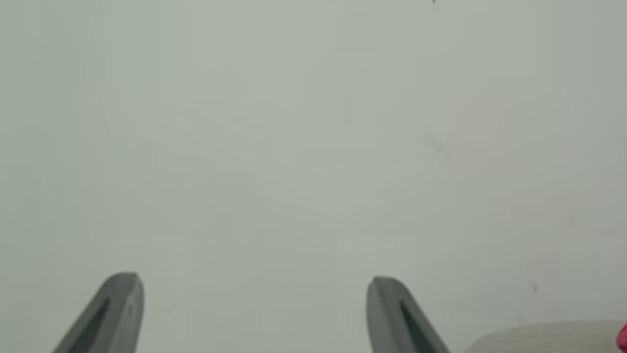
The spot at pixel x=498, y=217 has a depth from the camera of 0.711 meters.
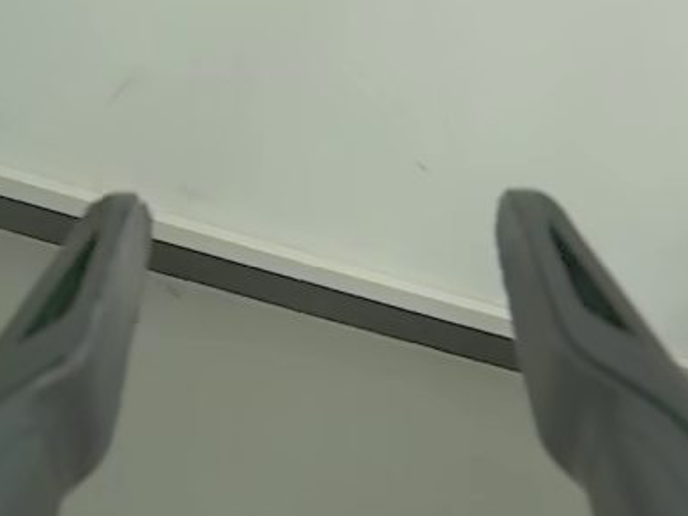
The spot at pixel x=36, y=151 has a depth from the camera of 0.783 meters.
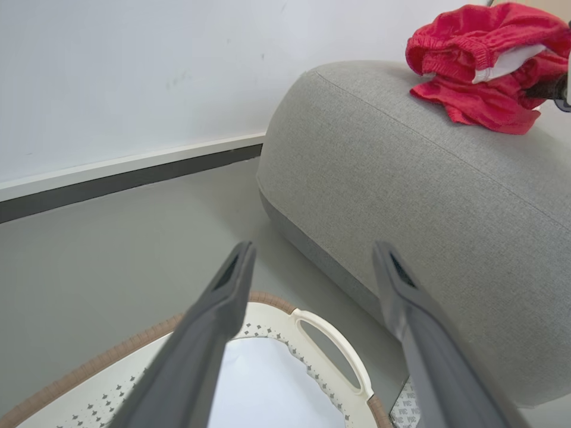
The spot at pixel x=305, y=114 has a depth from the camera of 0.421 meters.
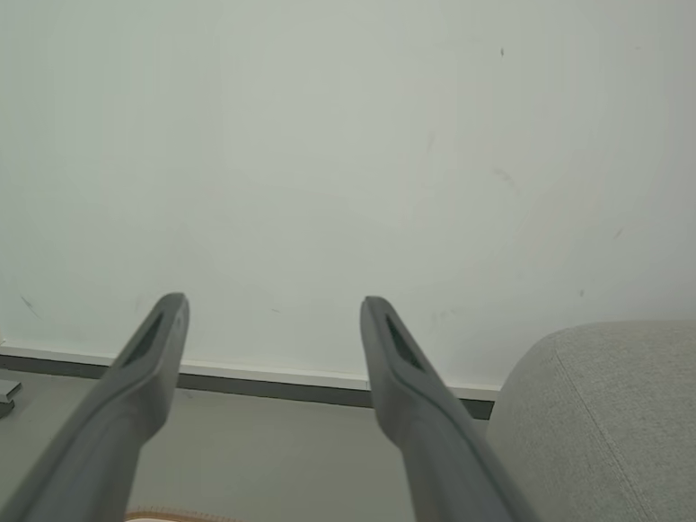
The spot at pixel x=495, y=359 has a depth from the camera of 0.775 meters.
